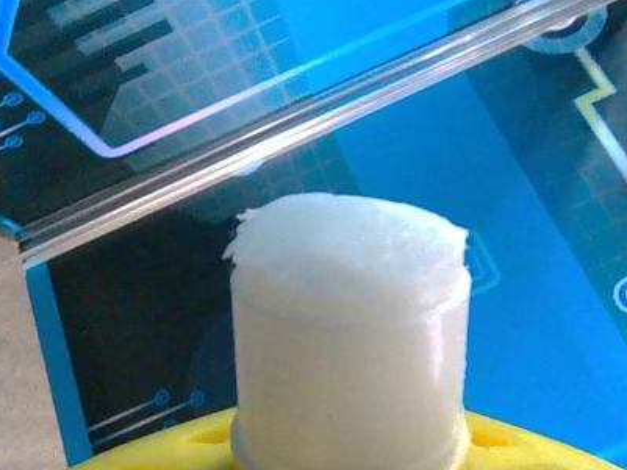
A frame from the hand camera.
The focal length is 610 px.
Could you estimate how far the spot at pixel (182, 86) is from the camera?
67.9 cm
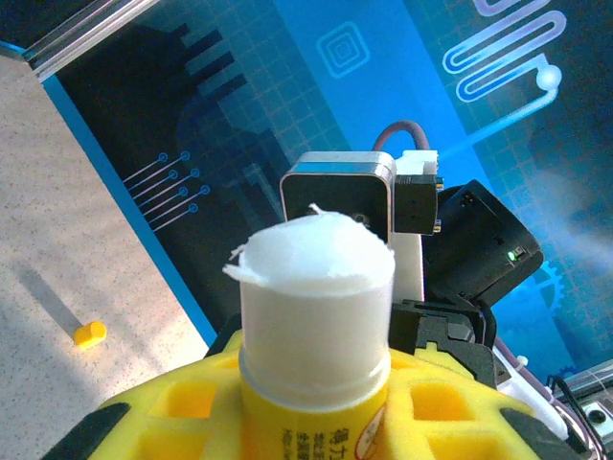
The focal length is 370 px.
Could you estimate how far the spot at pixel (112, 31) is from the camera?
66.3 cm
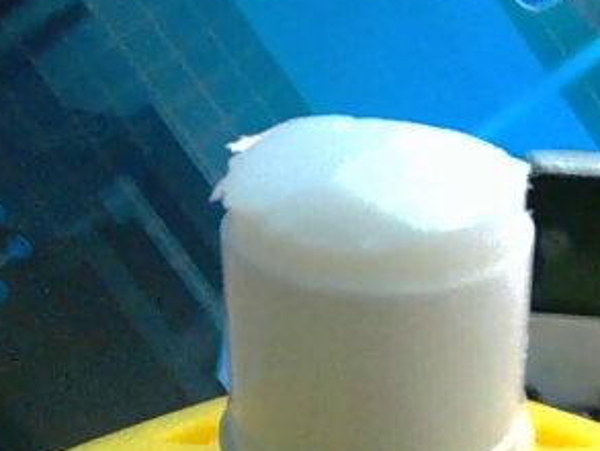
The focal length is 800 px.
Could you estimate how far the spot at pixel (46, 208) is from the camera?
71.9 cm
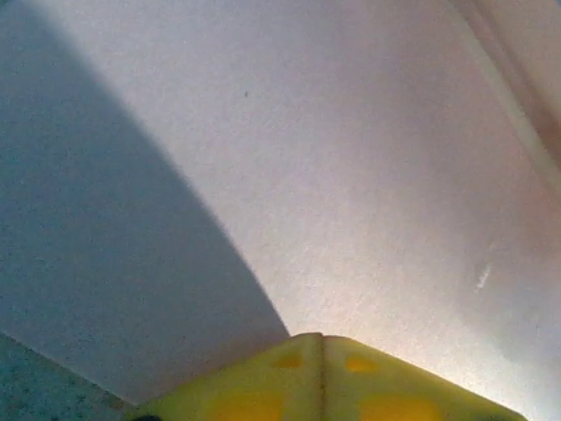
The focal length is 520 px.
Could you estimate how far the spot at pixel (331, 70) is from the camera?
9.8 cm
